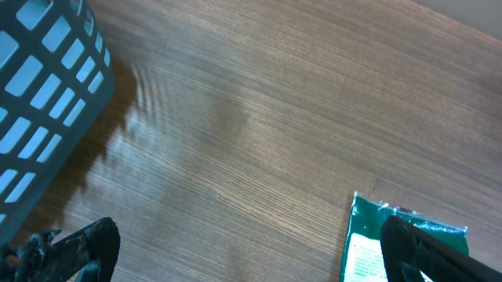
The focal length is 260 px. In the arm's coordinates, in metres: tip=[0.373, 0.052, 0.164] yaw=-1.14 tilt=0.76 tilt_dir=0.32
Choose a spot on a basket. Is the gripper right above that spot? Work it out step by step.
Basket: at (56, 75)
Going straight down, the gripper lands at: (233, 224)
Gap right in the image: about -0.135 m
Gap up in the image: about 0.105 m
Image right, in the arm's axes = (cos(yaw), sin(yaw)) = (cos(-1.14), sin(-1.14)) = (0.418, -0.909)
Image up, in the arm's axes = (-sin(yaw), cos(yaw)) = (0.909, 0.418)
Move = gap right * image right + gap up * image up = -0.135 * (0.418, -0.909) + 0.105 * (0.909, 0.418) = (0.039, 0.167) m
Target = tip + move = (0.373, 0.052) + (0.039, 0.167) = (0.412, 0.219) m
Length of the move = sqrt(0.039^2 + 0.167^2) = 0.171 m
Lined up (within 0.02 m)? 0.171 >= 0.02, so no
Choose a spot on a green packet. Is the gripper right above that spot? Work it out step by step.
Green packet: at (363, 269)
Going straight down, the gripper lands at: (233, 224)
Gap right in the image: about 0.133 m
Gap up in the image: about -0.043 m
Image right, in the arm's axes = (cos(yaw), sin(yaw)) = (cos(-1.14), sin(-1.14)) = (0.418, -0.909)
Image up, in the arm's axes = (-sin(yaw), cos(yaw)) = (0.909, 0.418)
Move = gap right * image right + gap up * image up = 0.133 * (0.418, -0.909) + (-0.043) * (0.909, 0.418) = (0.017, -0.139) m
Target = tip + move = (0.373, 0.052) + (0.017, -0.139) = (0.390, -0.087) m
Length of the move = sqrt(0.017^2 + (-0.139)^2) = 0.140 m
Lined up (within 0.02 m)? 0.140 >= 0.02, so no
